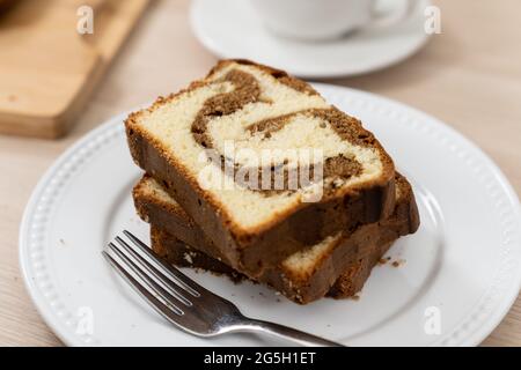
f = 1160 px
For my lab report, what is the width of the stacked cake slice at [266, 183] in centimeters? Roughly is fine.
8 cm
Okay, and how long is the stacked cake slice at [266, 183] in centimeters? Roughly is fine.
Looks like 11 cm.
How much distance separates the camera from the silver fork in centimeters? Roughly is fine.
Roughly 42 cm from the viewpoint.
